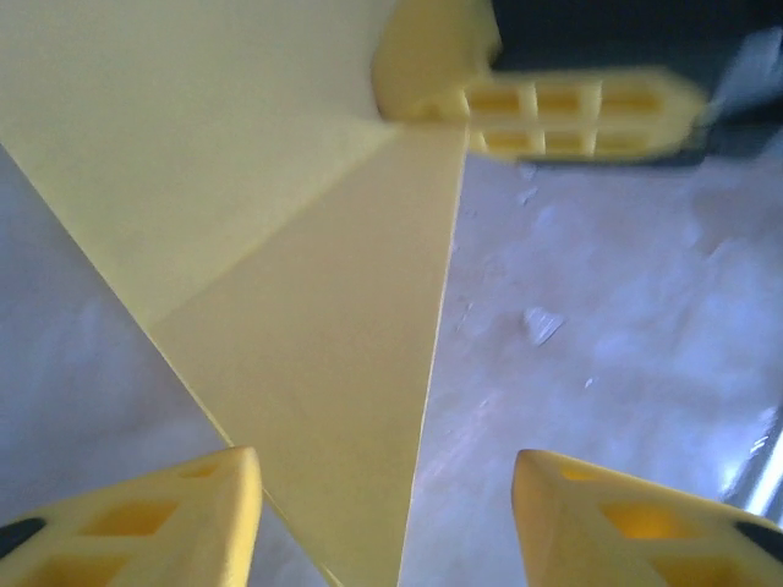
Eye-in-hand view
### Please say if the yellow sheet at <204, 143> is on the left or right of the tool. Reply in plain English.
Measured against the claw, the yellow sheet at <204, 143> lies left.

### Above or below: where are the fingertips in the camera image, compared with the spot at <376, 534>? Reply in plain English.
The fingertips appear above the spot at <376, 534> in the camera image.

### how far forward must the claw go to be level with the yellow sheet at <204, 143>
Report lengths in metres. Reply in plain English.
The gripper's remaining advance to be level with the yellow sheet at <204, 143> is 0.067 metres.

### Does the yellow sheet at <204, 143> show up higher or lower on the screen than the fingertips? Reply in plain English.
In the frame, the yellow sheet at <204, 143> appears higher than the fingertips.

